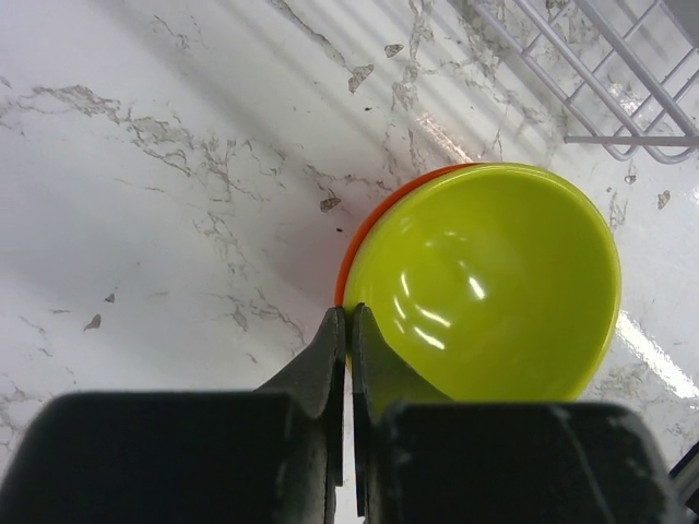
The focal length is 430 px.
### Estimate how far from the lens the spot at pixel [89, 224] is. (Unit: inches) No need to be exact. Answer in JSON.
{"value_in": 8}

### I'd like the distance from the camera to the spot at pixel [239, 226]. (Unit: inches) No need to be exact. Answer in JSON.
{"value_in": 8}

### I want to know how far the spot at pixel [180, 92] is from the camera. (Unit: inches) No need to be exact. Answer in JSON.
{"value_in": 8}

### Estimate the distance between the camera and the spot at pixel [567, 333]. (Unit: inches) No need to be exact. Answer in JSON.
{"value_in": 7}

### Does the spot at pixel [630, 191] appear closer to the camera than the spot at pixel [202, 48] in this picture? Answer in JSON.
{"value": false}

